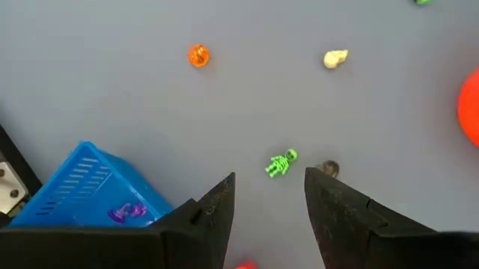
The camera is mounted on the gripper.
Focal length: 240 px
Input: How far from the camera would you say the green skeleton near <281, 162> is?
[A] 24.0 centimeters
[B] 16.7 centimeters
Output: [A]
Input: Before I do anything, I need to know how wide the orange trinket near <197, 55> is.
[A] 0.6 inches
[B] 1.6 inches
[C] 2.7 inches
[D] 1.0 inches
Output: [D]
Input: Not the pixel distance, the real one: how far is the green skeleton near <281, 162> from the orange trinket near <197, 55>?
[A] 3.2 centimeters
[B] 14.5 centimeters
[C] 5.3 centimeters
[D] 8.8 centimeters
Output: [B]
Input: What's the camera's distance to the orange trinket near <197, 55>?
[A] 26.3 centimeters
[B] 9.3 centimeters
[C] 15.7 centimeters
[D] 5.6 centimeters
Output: [A]
